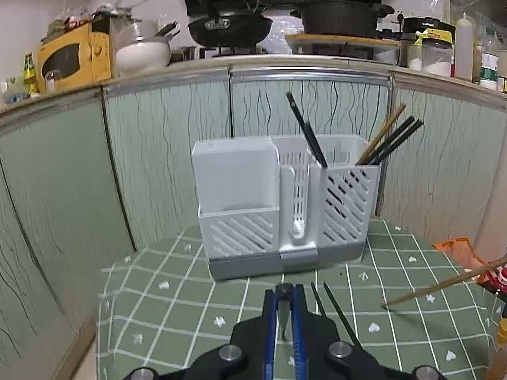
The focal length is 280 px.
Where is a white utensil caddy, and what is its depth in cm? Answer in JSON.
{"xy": [281, 206], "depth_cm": 36.3}
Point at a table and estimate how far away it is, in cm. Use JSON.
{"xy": [172, 315], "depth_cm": 33.6}
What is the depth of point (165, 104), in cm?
73.3
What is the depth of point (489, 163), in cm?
72.1
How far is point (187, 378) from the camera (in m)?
0.064
